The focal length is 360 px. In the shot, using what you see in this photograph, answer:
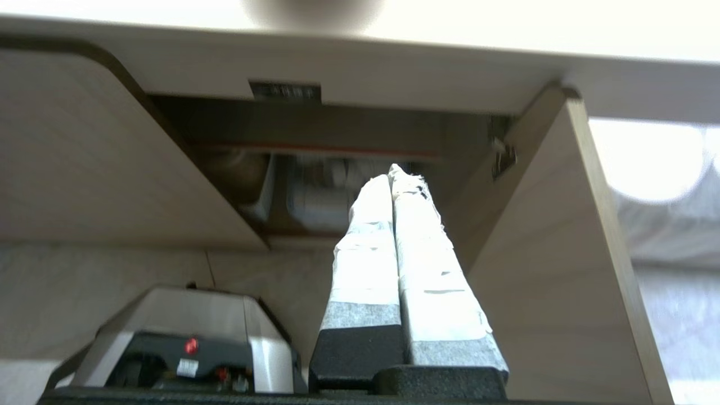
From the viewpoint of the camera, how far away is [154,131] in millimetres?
422

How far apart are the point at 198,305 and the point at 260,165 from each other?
0.38 metres

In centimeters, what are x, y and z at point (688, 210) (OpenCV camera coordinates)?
(68.2, 1.2, 74.8)

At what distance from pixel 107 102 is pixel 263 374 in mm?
717

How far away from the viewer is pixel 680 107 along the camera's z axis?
34.8cm

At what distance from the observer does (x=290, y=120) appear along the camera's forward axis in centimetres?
73.0

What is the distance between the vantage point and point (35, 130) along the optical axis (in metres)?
0.42

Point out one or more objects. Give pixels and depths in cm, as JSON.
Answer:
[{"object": "low beige cabinet", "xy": [349, 185], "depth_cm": 96.3}, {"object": "door", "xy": [554, 253], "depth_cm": 34.0}]

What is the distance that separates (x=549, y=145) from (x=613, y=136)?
55.2cm

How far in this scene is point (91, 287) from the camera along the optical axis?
1.16 m

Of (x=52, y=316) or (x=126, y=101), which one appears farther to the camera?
(x=52, y=316)

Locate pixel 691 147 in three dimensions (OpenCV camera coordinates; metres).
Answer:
(0.690, -0.119, 0.749)

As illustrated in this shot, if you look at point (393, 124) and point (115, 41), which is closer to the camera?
point (115, 41)

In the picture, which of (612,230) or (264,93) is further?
(264,93)

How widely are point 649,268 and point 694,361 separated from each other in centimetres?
32.8

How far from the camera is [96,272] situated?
3.823 feet

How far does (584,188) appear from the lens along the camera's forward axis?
29.3 cm

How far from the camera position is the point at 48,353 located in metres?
1.12
